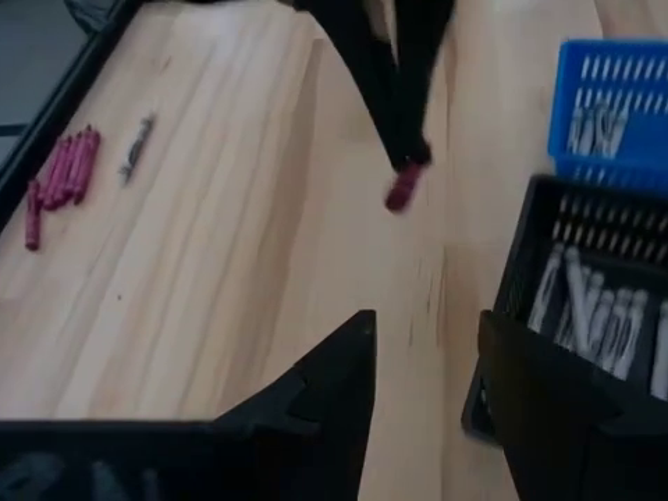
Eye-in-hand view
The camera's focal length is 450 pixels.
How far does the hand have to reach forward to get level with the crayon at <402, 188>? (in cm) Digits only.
6.5

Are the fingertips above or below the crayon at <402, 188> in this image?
Below.

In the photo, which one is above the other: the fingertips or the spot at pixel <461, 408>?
The fingertips.

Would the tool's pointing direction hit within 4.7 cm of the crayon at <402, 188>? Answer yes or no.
Yes.

